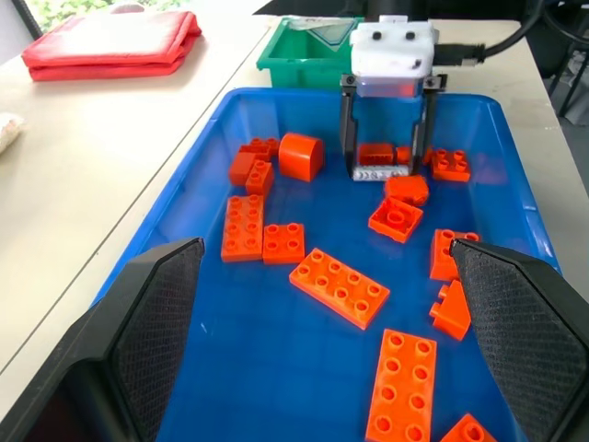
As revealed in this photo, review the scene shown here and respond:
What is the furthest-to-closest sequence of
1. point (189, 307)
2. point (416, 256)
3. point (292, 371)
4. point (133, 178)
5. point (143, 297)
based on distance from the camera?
point (133, 178) → point (416, 256) → point (292, 371) → point (189, 307) → point (143, 297)

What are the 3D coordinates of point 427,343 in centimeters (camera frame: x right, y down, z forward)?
(7.2, 6.6, 19.8)

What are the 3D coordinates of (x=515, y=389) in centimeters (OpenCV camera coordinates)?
(4.4, 3.3, 7.1)

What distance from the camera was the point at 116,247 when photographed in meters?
0.291

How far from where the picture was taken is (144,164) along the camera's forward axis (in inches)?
14.48

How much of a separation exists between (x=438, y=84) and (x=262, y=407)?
0.765 feet

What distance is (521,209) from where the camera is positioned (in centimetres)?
20.0

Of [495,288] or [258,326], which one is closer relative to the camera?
[495,288]

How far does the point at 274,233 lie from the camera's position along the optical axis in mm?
261

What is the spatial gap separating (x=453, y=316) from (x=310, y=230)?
0.116 m

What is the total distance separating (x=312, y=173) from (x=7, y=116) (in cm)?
39.1

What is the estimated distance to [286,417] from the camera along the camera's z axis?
0.626 ft

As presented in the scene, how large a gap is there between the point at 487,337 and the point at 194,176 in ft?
0.718

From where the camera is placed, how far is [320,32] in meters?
0.406

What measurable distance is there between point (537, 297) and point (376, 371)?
0.499 ft

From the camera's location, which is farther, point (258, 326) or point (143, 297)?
point (258, 326)

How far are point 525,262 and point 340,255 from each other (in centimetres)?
18.5

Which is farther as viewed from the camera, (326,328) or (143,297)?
(326,328)

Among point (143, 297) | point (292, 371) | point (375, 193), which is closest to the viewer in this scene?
point (143, 297)

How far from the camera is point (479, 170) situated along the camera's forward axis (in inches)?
10.82

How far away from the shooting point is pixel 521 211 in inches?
7.86

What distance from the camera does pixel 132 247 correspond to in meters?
0.204

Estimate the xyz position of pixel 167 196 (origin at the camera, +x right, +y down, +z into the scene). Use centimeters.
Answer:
(-8.2, -1.7, 23.1)
